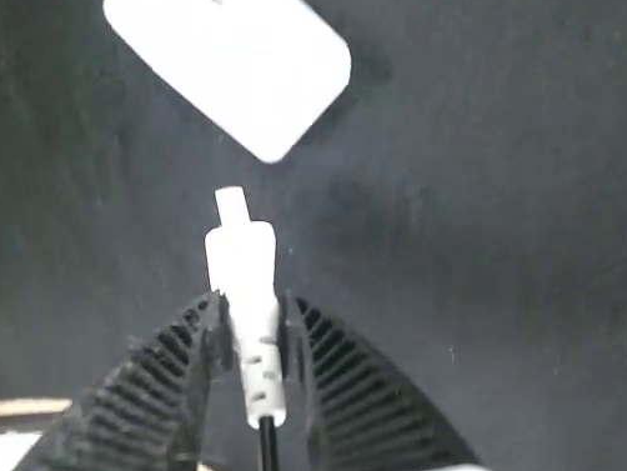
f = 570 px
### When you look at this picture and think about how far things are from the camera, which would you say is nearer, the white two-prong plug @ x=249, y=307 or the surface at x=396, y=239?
Closer: the white two-prong plug @ x=249, y=307

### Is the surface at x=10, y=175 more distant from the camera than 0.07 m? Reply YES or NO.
YES

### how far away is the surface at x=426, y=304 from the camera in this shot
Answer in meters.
Its depth is about 0.170 m.

